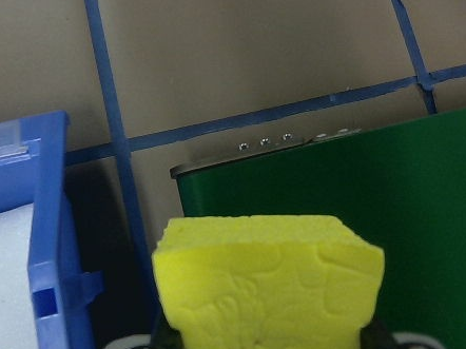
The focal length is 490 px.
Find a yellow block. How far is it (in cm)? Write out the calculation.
Position in the image: (268, 297)
Endpoints: (161, 302), (374, 302)
Apparent span = 374 - 161 = 213 px
True span ~ 5.6 cm
Depth = focal length * true span / apparent span = 490 * 5.6 / 213 = 12.9 cm
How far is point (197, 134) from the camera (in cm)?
35.8
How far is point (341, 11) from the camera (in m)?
0.393
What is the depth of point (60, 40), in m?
0.365
